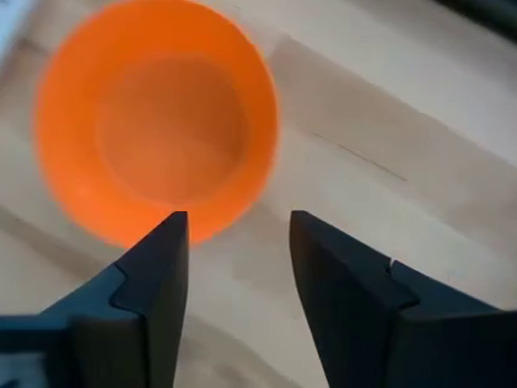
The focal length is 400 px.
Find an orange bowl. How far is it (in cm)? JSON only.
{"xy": [156, 107], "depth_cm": 23.1}
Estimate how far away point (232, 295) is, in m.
0.228
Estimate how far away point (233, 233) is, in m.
0.227
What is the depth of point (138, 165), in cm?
23.3
